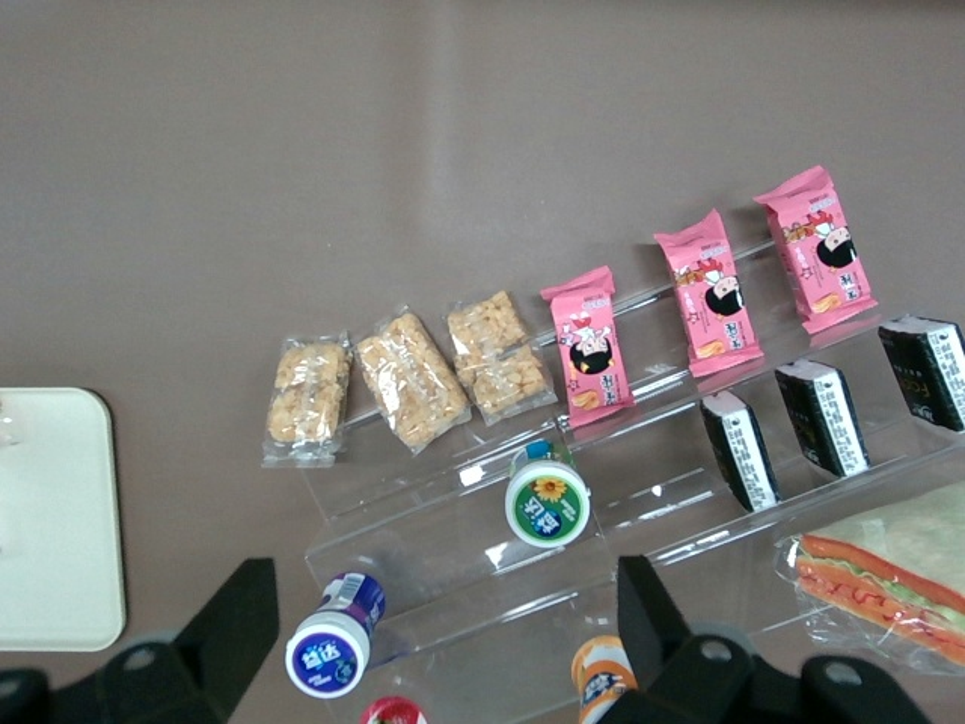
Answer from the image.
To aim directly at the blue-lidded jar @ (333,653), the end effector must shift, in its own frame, down.
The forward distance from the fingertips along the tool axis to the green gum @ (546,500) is 21.8 cm.
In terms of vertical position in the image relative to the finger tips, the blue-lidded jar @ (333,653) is further down.
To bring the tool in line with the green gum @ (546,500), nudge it right.
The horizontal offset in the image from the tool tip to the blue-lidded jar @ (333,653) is 9.7 cm to the left.
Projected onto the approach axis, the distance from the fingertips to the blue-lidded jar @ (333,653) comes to 21.7 cm.
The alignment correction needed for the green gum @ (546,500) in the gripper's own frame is 4.6 cm to the right and 6.4 cm down.
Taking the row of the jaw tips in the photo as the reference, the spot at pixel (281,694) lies below it.
